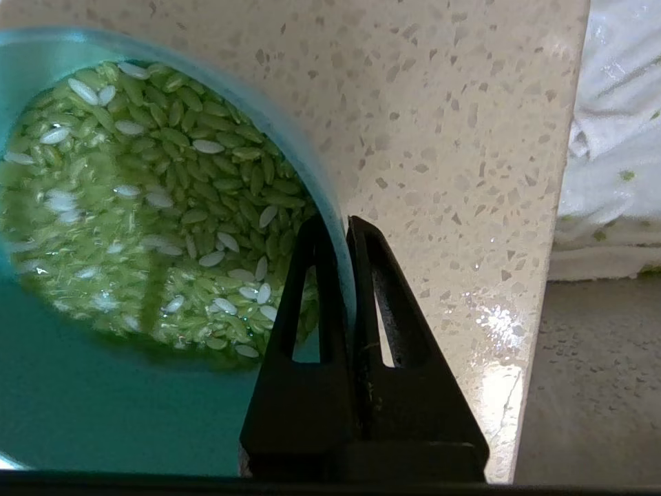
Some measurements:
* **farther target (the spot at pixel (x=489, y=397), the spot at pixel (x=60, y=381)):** The spot at pixel (x=489, y=397)
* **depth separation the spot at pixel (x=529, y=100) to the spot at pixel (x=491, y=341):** 3.7 centimeters
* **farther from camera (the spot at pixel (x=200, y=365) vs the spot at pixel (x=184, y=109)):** The spot at pixel (x=200, y=365)
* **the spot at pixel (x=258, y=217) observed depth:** 14.0 centimeters
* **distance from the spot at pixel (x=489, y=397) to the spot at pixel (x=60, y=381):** 16.3 centimeters
